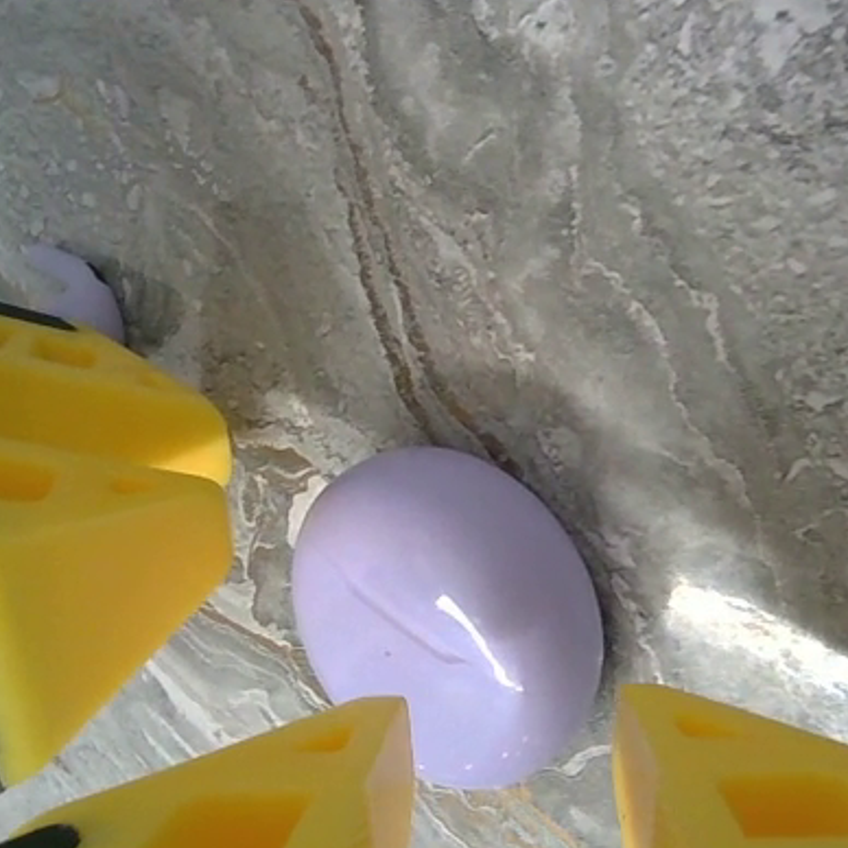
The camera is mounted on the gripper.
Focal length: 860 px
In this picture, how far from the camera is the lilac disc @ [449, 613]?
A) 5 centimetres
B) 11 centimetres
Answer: B)
